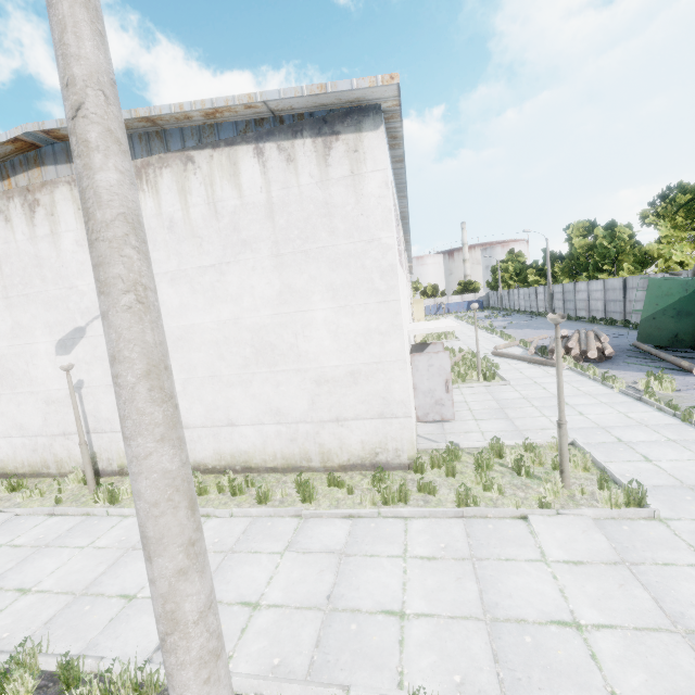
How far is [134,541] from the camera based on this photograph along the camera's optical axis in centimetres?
661

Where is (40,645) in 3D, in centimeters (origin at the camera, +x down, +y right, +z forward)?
(369, -379, 430)

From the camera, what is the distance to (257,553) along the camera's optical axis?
5.86 meters

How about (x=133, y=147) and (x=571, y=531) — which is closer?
(x=571, y=531)

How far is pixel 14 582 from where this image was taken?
19.2ft

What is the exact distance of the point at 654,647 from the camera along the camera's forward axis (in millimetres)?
3660

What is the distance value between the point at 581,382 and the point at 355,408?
10279 mm

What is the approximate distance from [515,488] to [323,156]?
7934 millimetres

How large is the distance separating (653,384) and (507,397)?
4.50 meters

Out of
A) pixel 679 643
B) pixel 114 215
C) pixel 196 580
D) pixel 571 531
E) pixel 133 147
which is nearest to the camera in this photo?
pixel 114 215

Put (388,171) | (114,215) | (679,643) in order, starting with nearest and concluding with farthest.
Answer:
1. (114,215)
2. (679,643)
3. (388,171)

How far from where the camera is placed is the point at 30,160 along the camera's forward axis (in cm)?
889

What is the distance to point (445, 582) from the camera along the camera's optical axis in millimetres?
4809

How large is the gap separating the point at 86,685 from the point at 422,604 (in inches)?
153

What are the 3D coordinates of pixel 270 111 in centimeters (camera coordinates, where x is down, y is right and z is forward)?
(-504, -163, 741)

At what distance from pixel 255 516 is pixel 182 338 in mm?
4648

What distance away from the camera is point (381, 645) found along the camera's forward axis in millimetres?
4027

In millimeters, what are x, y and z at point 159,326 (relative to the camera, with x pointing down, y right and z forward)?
(-165, -1470, 2711)

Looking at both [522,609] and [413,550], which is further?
[413,550]

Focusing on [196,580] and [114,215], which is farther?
[196,580]

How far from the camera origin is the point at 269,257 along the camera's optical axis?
8.05 meters

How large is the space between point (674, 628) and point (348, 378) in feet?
19.9

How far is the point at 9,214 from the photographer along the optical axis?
9234 mm
